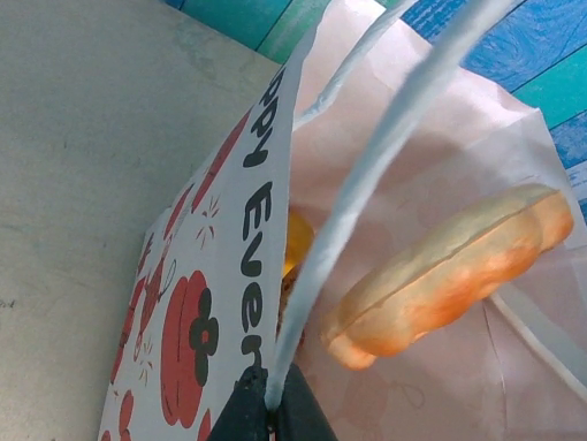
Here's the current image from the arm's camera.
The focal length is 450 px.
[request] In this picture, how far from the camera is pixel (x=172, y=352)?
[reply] That's 15.4 centimeters.
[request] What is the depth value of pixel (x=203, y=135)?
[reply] It's about 42.7 centimeters away.
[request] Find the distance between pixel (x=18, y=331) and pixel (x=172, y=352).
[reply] Best guess: 19.9 centimeters.
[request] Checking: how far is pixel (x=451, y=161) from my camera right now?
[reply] The depth is 22.2 centimeters.
